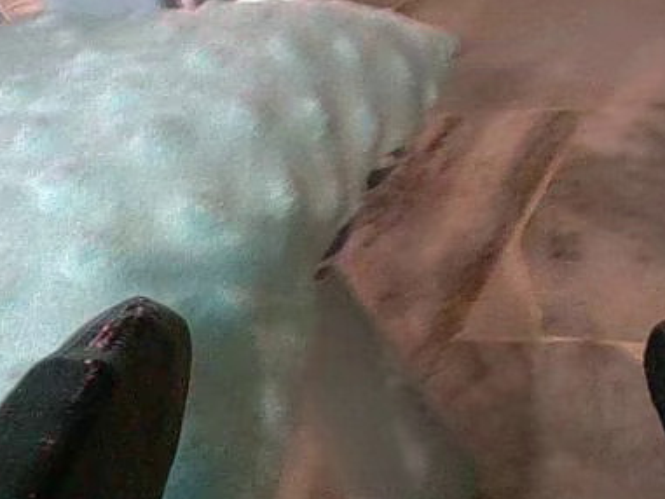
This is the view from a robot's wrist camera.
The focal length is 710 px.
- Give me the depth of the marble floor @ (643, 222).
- It's about 23.8 inches away.
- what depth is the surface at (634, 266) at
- 22.5 inches or so.
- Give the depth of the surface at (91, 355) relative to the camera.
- Roughly 3.1 inches from the viewpoint.
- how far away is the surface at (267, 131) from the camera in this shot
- Depth: 6.8 inches.
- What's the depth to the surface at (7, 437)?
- It's about 2.6 inches away.
